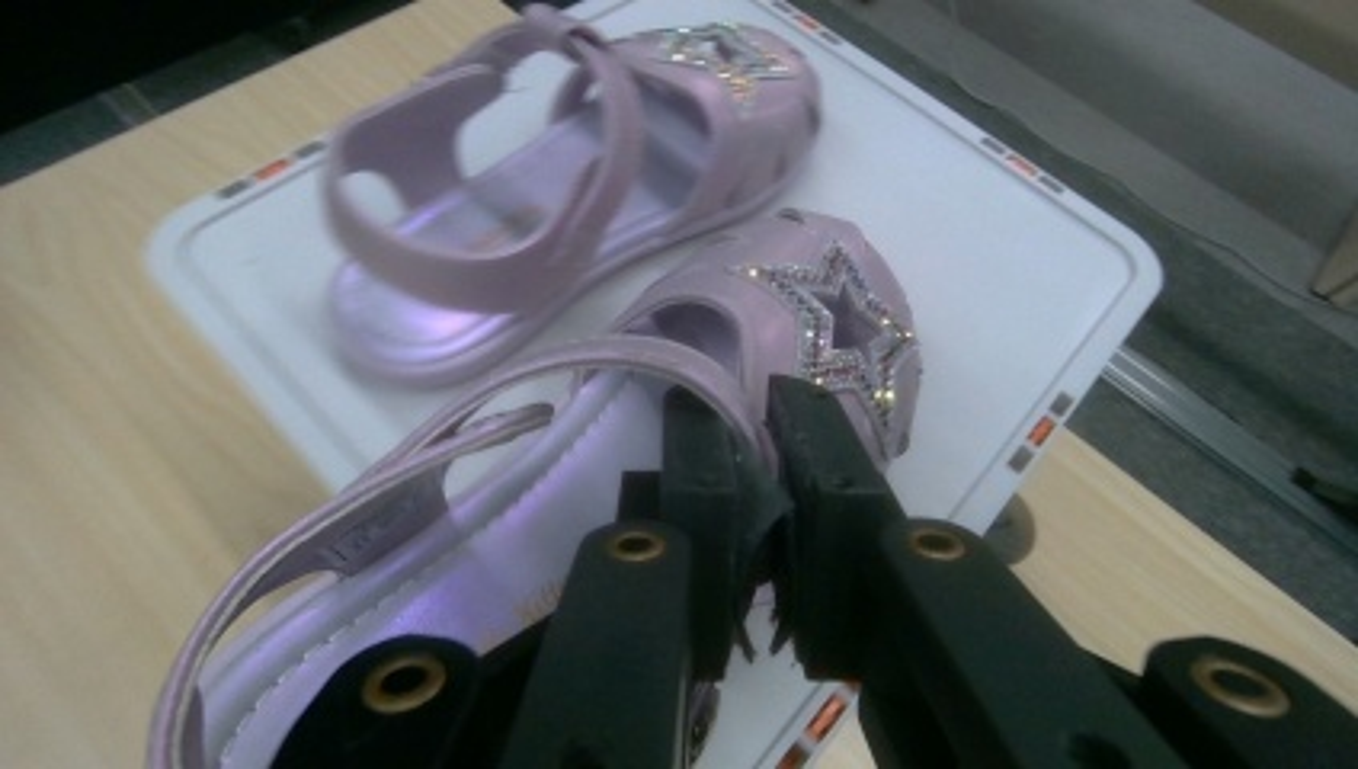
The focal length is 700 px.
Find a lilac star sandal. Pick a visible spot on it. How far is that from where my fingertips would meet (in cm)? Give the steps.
Where the fingertips would meet: pixel (732, 425), depth: about 11.2 cm
Lilac star sandal: pixel (670, 148), depth: about 22.3 cm
Ahead = object depth - fingertip depth = 22.3 - 11.2 = 11.1 cm
Right of the fingertips: about -1.1 cm
Down from the fingertips: about -8.2 cm
Distance = sqrt(ahead^2 + right^2 + down^2) = sqrt(11.1^2 + (-1.1)^2 + (-8.2)^2) = 13.8 cm
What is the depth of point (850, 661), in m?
0.078
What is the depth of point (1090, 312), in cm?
23.8
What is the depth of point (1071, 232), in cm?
25.4
